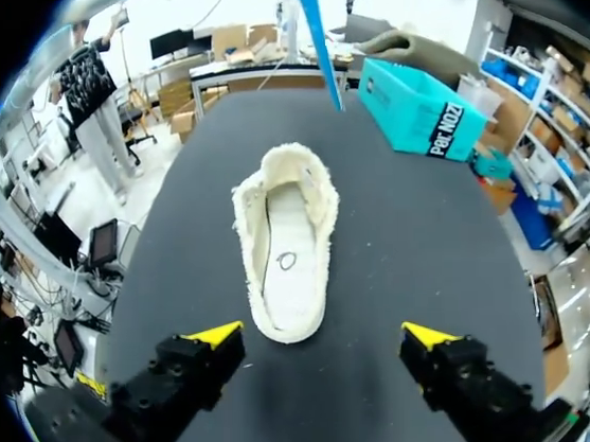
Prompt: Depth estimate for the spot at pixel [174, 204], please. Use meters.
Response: 0.341 m

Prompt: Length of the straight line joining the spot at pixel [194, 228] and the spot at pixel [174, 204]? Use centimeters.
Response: 7.8 cm

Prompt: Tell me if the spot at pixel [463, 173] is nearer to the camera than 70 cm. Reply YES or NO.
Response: YES

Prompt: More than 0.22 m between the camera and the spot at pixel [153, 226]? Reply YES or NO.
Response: YES

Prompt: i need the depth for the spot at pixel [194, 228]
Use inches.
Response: 12.1 in

